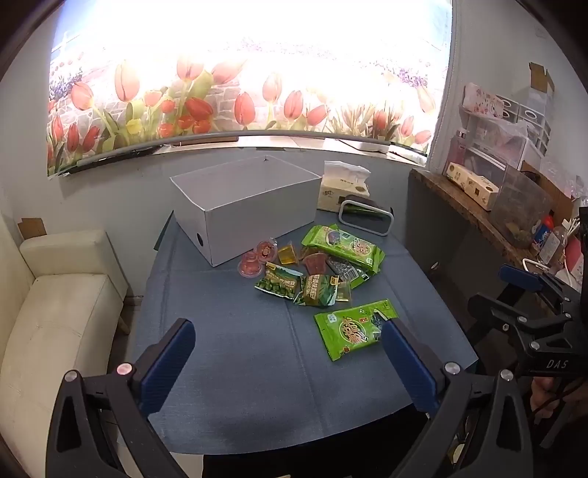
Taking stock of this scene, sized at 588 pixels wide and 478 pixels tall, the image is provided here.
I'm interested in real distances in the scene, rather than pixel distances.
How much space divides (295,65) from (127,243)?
876mm

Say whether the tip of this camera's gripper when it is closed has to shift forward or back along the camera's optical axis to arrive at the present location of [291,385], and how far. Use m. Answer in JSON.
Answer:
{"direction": "forward", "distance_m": 0.130}

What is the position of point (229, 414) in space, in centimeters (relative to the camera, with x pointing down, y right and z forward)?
(19.7, -7.4, 22.0)

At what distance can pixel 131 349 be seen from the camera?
2.550 feet

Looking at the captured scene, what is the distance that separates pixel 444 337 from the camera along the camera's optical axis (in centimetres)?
32.3

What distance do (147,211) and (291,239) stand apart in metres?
0.556

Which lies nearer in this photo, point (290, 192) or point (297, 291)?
point (297, 291)

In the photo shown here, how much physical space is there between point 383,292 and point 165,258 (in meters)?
0.438

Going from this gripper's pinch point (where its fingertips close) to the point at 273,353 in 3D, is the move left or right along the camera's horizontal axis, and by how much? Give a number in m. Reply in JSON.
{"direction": "left", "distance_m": 0.023}

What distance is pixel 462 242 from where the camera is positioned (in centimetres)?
114.9

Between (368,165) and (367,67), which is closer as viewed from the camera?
(367,67)

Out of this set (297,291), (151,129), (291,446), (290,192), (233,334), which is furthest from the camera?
(151,129)

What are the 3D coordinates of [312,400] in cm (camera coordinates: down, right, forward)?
(18.7, 2.8, 24.6)

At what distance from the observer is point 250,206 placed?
39.5cm

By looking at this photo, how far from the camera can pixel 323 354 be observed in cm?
30.0

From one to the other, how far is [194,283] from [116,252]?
683 millimetres

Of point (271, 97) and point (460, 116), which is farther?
point (460, 116)

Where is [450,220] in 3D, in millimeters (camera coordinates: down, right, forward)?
(-189, 884, 1014)

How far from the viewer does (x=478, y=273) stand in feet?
3.416

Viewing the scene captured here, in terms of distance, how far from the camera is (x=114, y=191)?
59.5 cm

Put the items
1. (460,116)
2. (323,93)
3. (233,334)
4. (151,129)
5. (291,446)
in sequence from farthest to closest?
(460,116), (323,93), (151,129), (233,334), (291,446)

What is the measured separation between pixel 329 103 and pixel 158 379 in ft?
2.471

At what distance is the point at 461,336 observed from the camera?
32.2 centimetres

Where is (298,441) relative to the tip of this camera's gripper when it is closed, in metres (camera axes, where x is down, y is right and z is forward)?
(0.189, 0.010, 0.072)

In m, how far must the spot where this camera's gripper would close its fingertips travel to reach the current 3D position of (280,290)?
0.238

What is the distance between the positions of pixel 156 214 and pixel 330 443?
818 millimetres

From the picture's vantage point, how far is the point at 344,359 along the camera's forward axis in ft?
0.967
